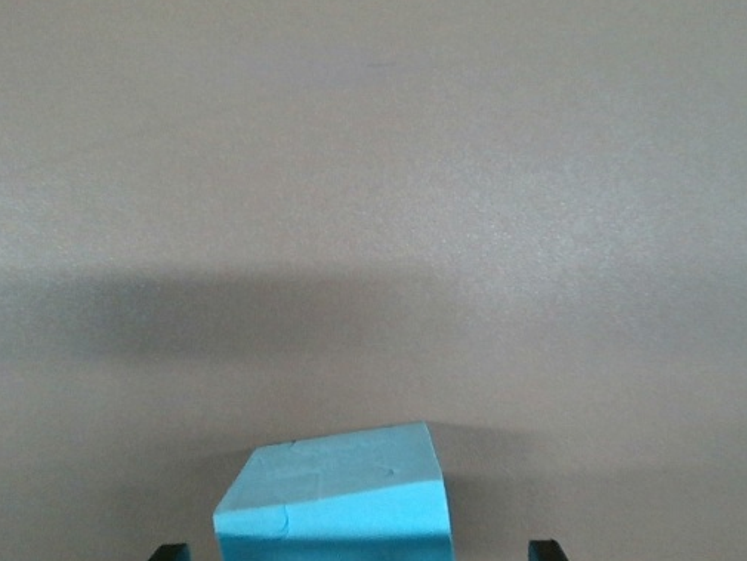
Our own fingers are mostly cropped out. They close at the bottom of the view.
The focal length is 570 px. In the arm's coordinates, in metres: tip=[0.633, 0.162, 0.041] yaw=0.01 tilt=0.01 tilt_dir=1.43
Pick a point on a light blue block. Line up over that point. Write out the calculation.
Light blue block: at (332, 524)
Where the gripper would land: (362, 549)
Offset right in the image ≈ -0.007 m
Offset up in the image ≈ 0.014 m
Image right, in the arm's axes = (cos(yaw), sin(yaw)) = (cos(0.01), sin(0.01)) = (1.000, 0.010)
Image up, in the arm's axes = (-sin(yaw), cos(yaw)) = (-0.010, 1.000)
Move = offset right × image right + offset up × image up = -0.007 × (1.000, 0.010) + 0.014 × (-0.010, 1.000) = (-0.007, 0.014) m
Target = tip + move = (0.633, 0.162) + (-0.007, 0.014) = (0.626, 0.176) m
Length of the move = √((-0.007)² + 0.014²) = 0.016 m
Lined up to begin with (within 0.02 m)? 0.016 < 0.02, so yes
